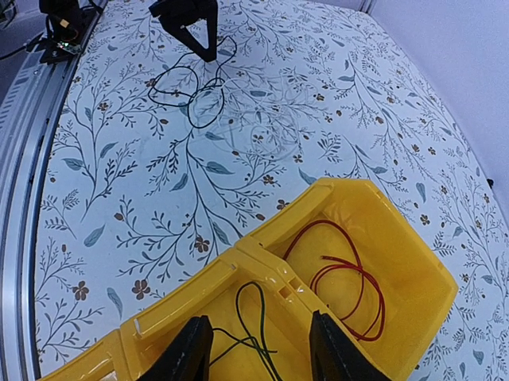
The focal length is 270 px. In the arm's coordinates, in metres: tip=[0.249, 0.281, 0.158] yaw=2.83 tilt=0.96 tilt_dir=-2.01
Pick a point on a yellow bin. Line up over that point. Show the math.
Yellow bin: at (419, 289)
Spot straight below the gripper: (230, 326)
Gap right in the image ≈ 0.173 m
Gap up in the image ≈ 0.017 m
Image right, in the arm's axes = (cos(yaw), sin(yaw)) = (cos(2.83), sin(2.83)) = (-0.952, 0.307)
Image up, in the arm's axes = (-sin(yaw), cos(yaw)) = (-0.307, -0.952)
Move = gap right * image right + gap up * image up = 0.173 * (-0.952, 0.307) + 0.017 * (-0.307, -0.952) = (-0.170, 0.037) m
New position = tip + move = (0.249, 0.281) + (-0.170, 0.037) = (0.079, 0.318) m
Distance to move = sqrt((-0.170)^2 + 0.037^2) = 0.174 m
Lined up to begin with (within 0.02 m)? 0.174 >= 0.02, so no
